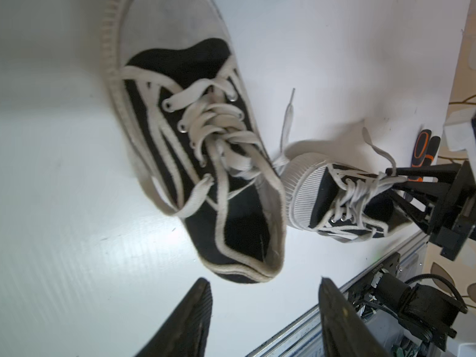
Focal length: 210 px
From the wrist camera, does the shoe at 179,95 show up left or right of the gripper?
Left
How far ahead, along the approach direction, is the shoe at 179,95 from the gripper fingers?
81 mm
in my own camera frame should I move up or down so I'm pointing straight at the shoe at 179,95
Up
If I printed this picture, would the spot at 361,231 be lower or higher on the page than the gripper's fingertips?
Higher
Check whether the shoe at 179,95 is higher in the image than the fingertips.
Yes
